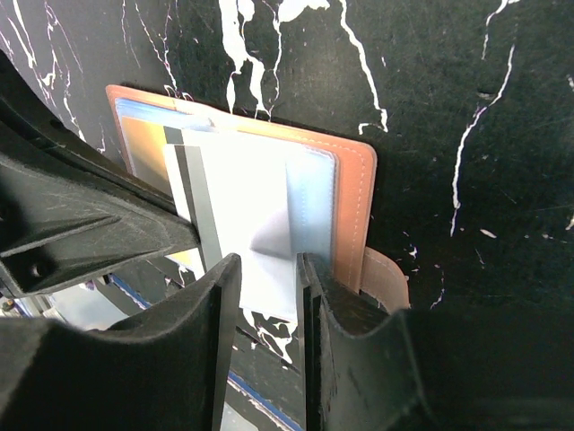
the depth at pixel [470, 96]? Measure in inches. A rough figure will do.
Estimated at 4 inches.

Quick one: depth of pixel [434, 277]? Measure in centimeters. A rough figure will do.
Maybe 12 centimeters.

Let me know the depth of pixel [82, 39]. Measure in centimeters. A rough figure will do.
Estimated at 19 centimeters.

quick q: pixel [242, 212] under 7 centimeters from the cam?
no

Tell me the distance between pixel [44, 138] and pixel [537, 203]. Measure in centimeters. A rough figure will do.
Best guess: 18 centimeters.

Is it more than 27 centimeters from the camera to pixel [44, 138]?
no

